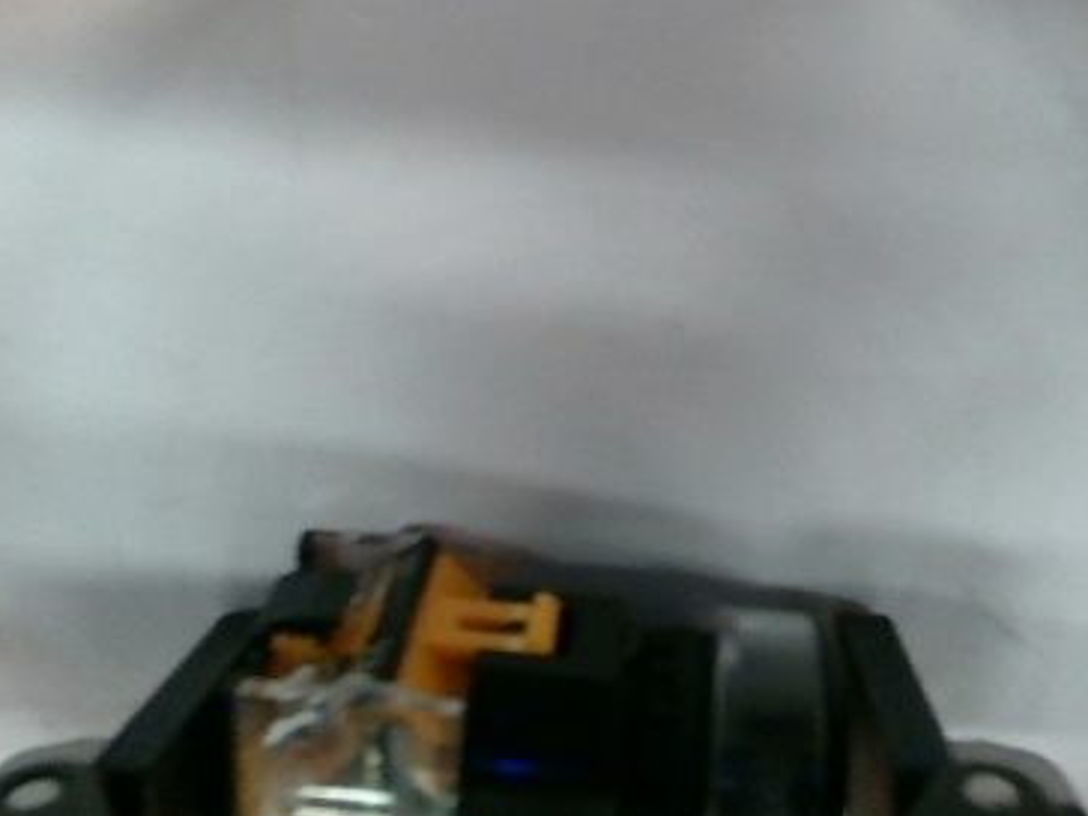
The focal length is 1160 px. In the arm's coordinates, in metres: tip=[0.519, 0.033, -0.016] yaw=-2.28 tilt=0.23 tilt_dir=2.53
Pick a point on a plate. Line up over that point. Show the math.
Plate: at (647, 141)
Spot straight below the gripper: (567, 659)
Gap right in the image ≈ 0.012 m
Gap up in the image ≈ 0.079 m
Image right, in the arm's axes = (cos(yaw), sin(yaw)) = (cos(-2.28), sin(-2.28)) = (-0.651, -0.759)
Image up, in the arm's axes = (-sin(yaw), cos(yaw)) = (0.759, -0.651)
Move = gap right × image right + gap up × image up = 0.012 × (-0.651, -0.759) + 0.079 × (0.759, -0.651) = (0.052, -0.061) m
Goal = tip + move = (0.519, 0.033) + (0.052, -0.061) = (0.571, -0.028) m
Distance to move = √(0.052² + (-0.061)²) = 0.080 m
Lined up already (within 0.02 m)? 0.080 ≥ 0.02, so no
